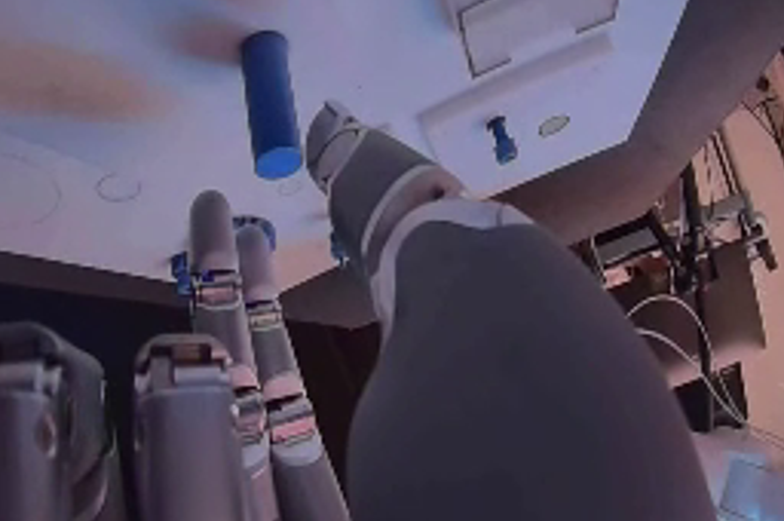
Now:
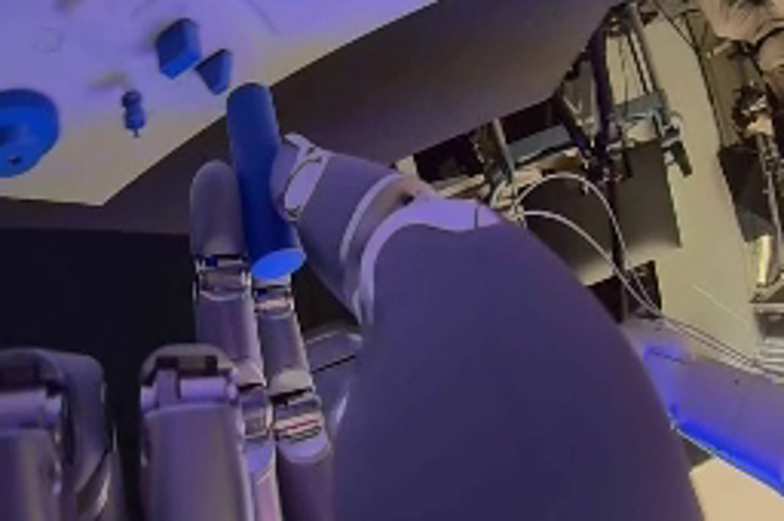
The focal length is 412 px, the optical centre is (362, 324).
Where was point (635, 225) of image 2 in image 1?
[721, 327]
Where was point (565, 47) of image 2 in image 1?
[661, 179]
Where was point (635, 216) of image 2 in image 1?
[721, 317]
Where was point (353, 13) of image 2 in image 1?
[509, 179]
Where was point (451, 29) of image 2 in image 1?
[575, 181]
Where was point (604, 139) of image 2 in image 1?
[692, 250]
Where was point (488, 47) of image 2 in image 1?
[600, 189]
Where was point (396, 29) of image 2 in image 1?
[534, 185]
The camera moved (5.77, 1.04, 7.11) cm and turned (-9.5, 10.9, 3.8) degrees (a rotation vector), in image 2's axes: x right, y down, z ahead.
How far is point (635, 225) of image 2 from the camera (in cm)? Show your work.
In image 1: (721, 327)
Lens distortion: too large to triangulate
Depth by eye ≈ 134.8 cm
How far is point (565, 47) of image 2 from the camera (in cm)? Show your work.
In image 1: (661, 179)
Lens distortion: too large to triangulate
Depth by eye ≈ 42.7 cm
